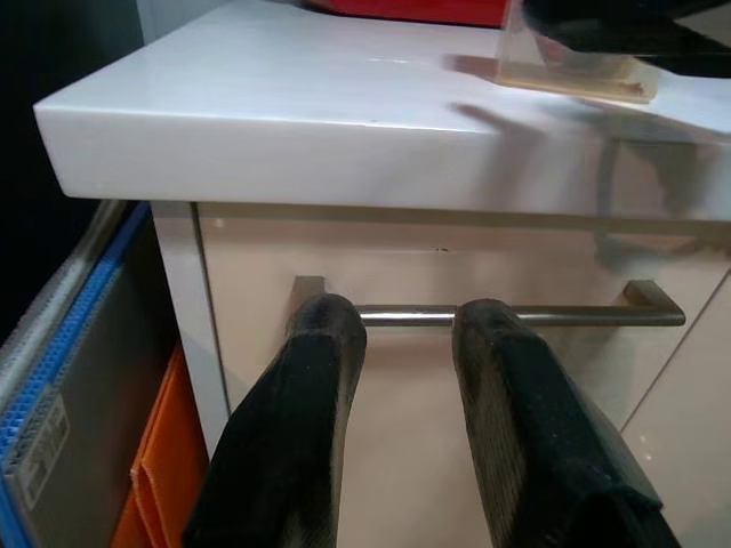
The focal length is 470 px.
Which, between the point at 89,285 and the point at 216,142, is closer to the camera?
the point at 216,142

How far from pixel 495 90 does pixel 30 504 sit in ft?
0.916

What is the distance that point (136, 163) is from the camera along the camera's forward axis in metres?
0.179

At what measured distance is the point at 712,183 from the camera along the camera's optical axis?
0.211 meters

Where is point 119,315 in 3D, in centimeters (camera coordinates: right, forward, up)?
(-12.5, 23.2, -2.1)

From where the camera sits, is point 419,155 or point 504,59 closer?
point 419,155

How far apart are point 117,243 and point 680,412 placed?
401 mm

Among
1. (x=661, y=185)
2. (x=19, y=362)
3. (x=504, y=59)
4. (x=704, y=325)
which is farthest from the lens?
(x=704, y=325)

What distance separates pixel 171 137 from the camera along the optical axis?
17.5cm

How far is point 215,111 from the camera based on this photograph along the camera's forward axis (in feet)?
0.590

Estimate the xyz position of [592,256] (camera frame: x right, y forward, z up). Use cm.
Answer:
(11.7, 24.0, 1.0)

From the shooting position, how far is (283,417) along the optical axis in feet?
0.202

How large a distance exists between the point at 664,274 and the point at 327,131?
8.11 inches

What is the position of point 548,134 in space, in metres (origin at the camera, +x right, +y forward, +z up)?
(0.076, 0.193, 0.059)

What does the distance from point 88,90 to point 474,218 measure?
17.4cm

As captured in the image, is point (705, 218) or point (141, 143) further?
point (705, 218)

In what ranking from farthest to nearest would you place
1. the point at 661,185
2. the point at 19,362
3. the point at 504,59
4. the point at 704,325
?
the point at 704,325
the point at 504,59
the point at 661,185
the point at 19,362

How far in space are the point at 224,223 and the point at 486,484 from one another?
16.6cm

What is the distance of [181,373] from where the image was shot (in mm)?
304

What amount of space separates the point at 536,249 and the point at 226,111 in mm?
158

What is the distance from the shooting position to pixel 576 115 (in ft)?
0.723

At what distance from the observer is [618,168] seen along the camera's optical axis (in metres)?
0.201

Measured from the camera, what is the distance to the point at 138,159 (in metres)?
0.178
